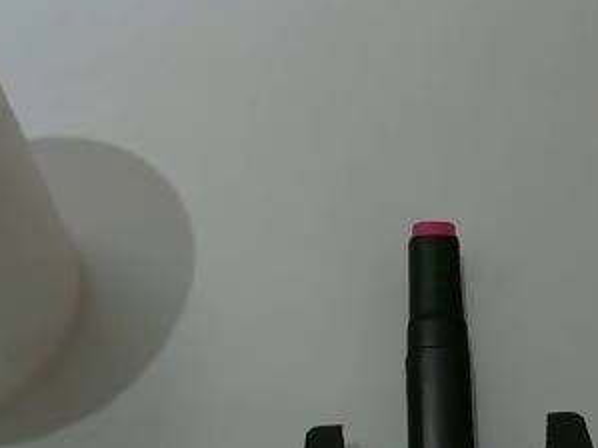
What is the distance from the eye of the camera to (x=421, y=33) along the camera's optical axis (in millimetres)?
281

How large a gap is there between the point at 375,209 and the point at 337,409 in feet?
0.210

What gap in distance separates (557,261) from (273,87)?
112 millimetres

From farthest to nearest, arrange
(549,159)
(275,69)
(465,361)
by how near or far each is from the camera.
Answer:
(275,69), (549,159), (465,361)

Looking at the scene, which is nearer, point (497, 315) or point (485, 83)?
point (497, 315)

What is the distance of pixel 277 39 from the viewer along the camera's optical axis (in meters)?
0.285

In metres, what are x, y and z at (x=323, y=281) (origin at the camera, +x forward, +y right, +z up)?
(0.238, 0.008, -0.017)

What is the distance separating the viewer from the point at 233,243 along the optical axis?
0.810 feet

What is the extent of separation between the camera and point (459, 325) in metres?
0.211

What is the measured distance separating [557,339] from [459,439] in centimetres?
4.9

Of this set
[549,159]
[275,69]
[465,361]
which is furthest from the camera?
[275,69]

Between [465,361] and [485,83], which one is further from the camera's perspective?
[485,83]

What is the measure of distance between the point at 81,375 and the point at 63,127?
0.287 ft

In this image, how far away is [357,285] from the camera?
0.236m

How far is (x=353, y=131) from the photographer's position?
26.2 centimetres

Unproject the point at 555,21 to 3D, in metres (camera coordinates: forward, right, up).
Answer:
(0.278, 0.094, 0.075)

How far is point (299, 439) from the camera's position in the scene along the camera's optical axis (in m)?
0.217

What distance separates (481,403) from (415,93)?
109mm

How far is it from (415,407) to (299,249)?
0.212 ft

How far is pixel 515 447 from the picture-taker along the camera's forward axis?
0.687 ft

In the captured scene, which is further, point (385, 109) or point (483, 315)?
point (385, 109)

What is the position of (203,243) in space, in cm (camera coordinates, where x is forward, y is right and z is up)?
(24.8, -2.8, -0.6)

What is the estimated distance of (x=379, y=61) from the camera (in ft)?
0.904
